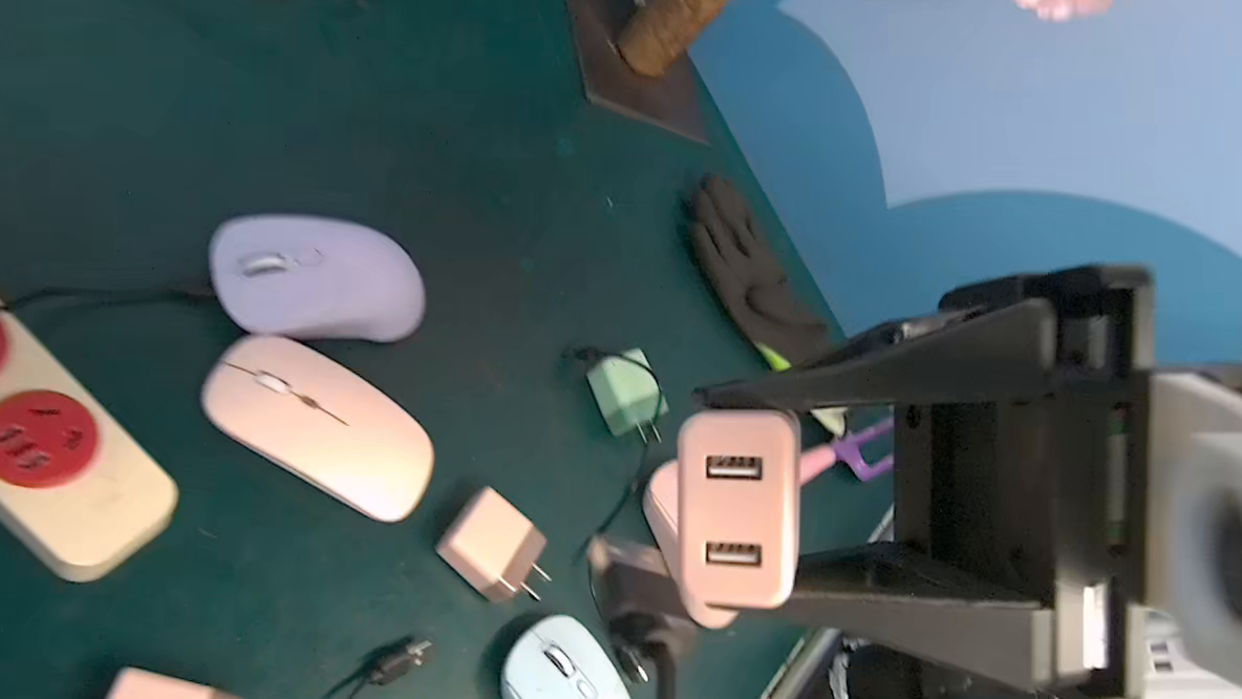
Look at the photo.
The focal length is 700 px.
How wide must the gripper open to fit around the purple mouse near (318, 278)? Use a full sentence.
Answer: The breadth of the purple mouse near (318, 278) is about 5.9 cm.
The purple mouse near (318, 278) or the red-socketed power strip, farther from camera? Use a full sentence.
Answer: Given the purple mouse near (318, 278) and the red-socketed power strip, the farther one from the lens is the purple mouse.
From the camera, how far is the flat pink mouse near (318, 425)? Use a full sentence.
Answer: The picture puts the flat pink mouse near (318, 425) at a depth of 33.8 cm.
